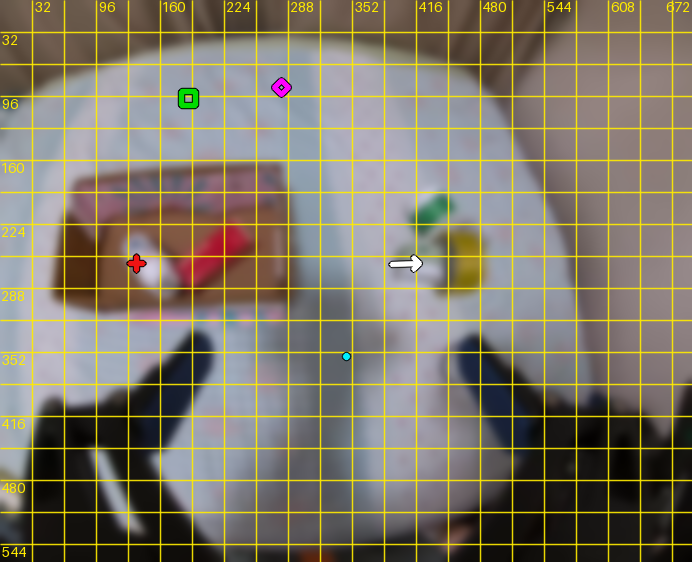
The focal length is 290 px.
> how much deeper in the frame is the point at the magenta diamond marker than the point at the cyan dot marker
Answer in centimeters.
9.7cm.
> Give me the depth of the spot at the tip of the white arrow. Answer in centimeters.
37.9cm.
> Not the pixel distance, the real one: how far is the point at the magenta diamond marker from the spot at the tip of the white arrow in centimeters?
44.0cm.
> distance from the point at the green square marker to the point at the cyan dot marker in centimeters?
55.6cm.
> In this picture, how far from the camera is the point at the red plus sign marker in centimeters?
29.5cm.
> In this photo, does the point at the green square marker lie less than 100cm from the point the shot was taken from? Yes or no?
Yes.
